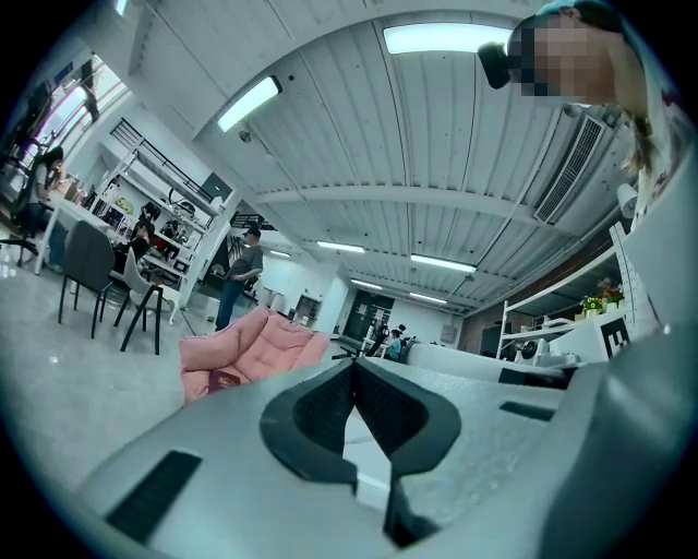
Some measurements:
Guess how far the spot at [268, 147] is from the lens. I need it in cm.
Approx. 196.2 centimetres

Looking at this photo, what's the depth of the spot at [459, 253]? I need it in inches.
Approx. 111.3 inches

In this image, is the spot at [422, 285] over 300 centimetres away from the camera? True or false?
True

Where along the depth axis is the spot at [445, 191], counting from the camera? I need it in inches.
Approx. 69.4 inches

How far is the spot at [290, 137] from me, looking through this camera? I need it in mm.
Approx. 1723 millimetres

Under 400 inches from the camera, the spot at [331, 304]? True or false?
True

